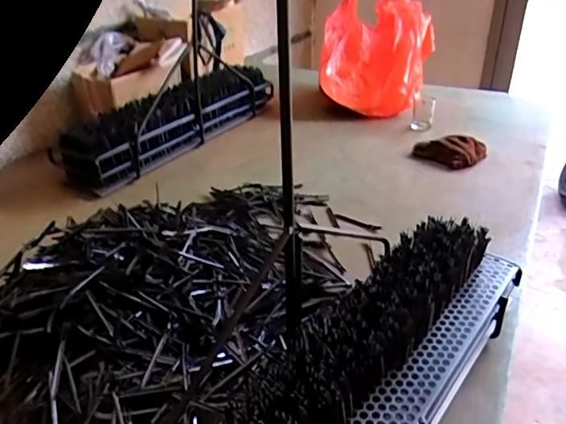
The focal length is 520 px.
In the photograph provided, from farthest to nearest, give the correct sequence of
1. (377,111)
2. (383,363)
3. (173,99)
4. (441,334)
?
1. (377,111)
2. (173,99)
3. (441,334)
4. (383,363)

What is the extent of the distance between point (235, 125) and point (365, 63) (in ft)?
1.177

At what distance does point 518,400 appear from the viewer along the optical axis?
1228mm

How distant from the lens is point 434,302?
54.4 centimetres

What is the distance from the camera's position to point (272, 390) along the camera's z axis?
449 mm

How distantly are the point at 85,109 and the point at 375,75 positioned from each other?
2.263ft

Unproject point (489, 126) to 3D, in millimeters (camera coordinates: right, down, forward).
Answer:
(472, -196, 1180)

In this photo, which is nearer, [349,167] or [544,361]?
[349,167]

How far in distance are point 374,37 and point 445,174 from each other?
1.460ft

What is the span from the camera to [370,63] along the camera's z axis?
127.5cm

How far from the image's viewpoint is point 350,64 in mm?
1284

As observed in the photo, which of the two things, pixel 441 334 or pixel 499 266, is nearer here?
pixel 441 334

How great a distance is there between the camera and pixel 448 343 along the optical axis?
0.553 m

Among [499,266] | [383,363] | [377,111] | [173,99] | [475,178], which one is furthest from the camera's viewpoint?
[377,111]

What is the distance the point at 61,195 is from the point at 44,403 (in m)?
0.510

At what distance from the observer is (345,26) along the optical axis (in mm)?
1290

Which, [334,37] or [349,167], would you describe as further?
[334,37]

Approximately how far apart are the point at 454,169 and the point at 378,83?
0.333m

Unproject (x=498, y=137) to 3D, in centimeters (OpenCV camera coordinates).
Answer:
(47.8, -16.5, 114.1)

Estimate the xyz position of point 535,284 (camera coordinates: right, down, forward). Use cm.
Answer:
(77.2, 22.2, 157.4)

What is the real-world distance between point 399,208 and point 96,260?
1.715 ft

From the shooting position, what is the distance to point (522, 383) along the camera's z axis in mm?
1269

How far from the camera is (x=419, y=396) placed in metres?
0.495
